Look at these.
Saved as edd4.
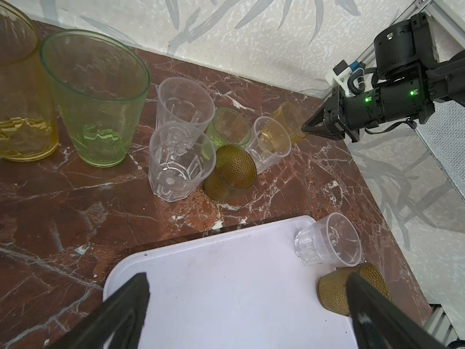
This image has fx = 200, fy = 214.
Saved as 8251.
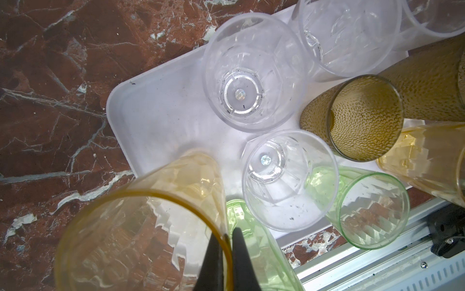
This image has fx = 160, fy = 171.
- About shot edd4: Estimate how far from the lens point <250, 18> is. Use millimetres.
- about 462mm
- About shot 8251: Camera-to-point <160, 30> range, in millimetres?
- about 204mm
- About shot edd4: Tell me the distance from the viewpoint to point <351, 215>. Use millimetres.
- about 509mm
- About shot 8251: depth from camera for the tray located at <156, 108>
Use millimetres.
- about 210mm
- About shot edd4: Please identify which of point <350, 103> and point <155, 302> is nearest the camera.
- point <155, 302>
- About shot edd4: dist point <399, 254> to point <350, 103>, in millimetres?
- about 485mm
